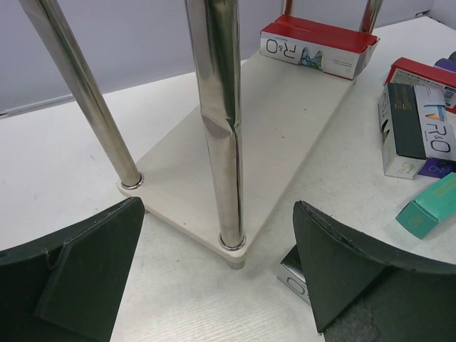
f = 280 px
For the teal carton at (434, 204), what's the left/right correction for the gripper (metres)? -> I'd say 0.261 metres right.
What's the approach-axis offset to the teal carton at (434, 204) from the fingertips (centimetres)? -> About 11.0 centimetres.
